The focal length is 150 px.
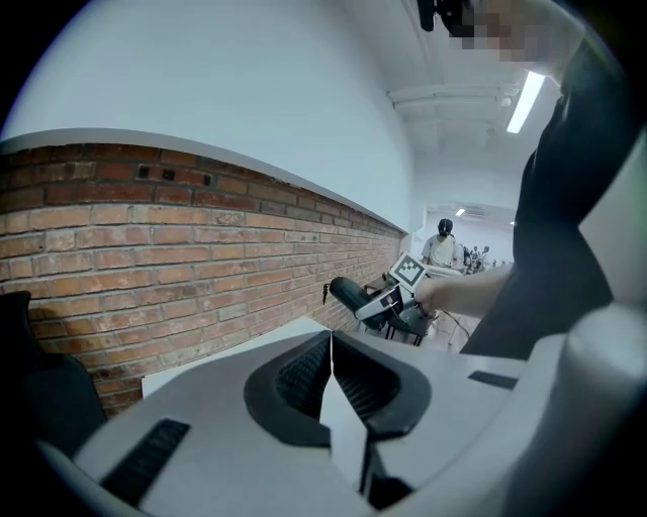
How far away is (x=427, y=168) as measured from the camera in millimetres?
2446

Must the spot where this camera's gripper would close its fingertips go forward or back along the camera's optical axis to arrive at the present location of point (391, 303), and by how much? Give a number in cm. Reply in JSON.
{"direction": "forward", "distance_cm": 20.8}

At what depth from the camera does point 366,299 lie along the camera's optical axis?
34.9 centimetres

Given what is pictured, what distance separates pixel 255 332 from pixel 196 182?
63.0cm

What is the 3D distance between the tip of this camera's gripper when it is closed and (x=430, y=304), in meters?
0.30

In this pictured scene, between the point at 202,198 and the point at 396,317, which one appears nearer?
the point at 396,317

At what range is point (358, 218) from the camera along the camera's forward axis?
119.7cm

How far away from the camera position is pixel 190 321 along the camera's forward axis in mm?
396

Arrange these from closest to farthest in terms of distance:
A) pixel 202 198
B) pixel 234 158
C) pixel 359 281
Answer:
pixel 234 158
pixel 202 198
pixel 359 281

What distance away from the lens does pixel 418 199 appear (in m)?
2.60

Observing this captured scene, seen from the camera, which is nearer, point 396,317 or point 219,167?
point 396,317

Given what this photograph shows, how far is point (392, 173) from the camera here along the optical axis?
4.458 ft

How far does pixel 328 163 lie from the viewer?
601 mm

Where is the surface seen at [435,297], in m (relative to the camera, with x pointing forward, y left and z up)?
(0.289, -0.245, -0.089)

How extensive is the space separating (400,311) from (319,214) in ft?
2.18

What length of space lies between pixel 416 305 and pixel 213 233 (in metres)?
0.61

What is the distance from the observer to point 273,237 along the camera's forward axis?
0.63 meters

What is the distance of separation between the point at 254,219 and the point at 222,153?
26.1 centimetres

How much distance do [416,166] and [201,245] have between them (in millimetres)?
3596

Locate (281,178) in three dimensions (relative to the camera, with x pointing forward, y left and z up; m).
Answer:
(0.527, 0.161, 0.300)

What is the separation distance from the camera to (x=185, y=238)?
367 millimetres

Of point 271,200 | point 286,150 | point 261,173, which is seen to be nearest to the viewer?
point 286,150

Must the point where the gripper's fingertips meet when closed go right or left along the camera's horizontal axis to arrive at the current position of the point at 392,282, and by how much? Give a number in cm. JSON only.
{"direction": "right", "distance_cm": 14.4}

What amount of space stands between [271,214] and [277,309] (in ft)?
1.45

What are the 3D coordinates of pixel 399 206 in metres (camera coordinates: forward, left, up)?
(1.745, -0.942, 0.639)

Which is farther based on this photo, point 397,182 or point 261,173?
point 397,182

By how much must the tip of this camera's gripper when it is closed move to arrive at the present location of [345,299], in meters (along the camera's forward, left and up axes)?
(0.238, -0.041, -0.045)
